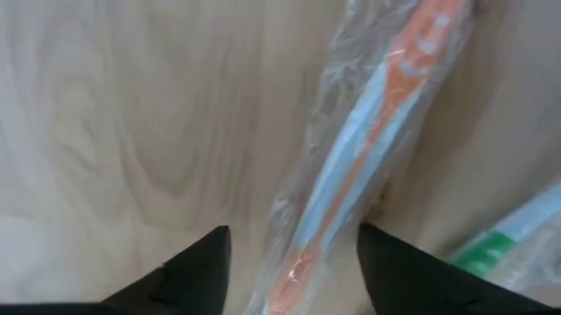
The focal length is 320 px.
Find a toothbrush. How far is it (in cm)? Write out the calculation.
Location: (377, 118)
Edge pixels: (327, 157), (370, 180)
Size in the image = sqrt((370 - 327)^2 + (180 - 157)^2) = 49 px
True size: about 1.5 cm
Distance = focal length * true size / size in the image = 320 * 1.5 / 49 = 9.8 cm
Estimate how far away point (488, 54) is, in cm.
7.6
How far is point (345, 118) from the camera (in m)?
0.091
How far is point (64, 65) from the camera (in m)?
0.099
